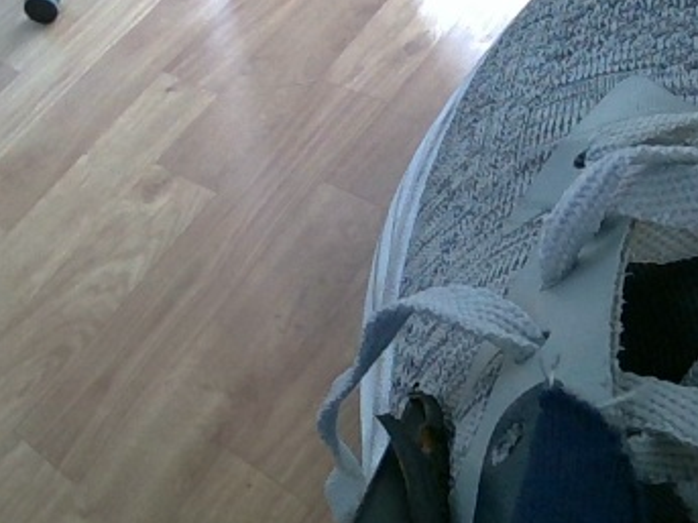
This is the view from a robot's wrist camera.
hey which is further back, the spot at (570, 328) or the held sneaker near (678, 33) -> the held sneaker near (678, 33)
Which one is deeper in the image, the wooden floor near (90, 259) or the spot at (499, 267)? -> the wooden floor near (90, 259)
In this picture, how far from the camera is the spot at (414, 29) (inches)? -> 40.3 in
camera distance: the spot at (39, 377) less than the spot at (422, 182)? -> no
